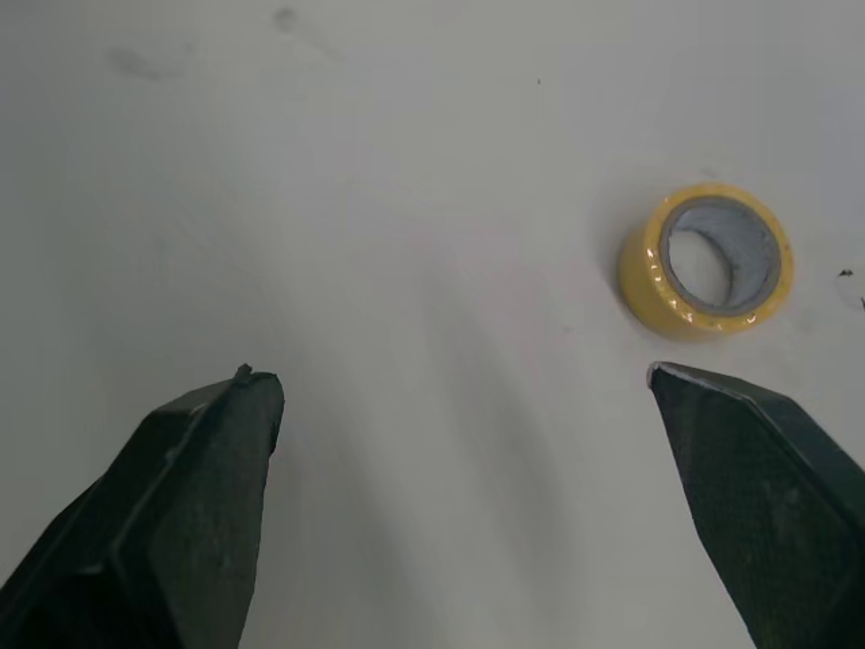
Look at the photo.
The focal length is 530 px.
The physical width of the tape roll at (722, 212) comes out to 2.0 inches.
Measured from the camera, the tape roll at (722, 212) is 6.2 inches away.
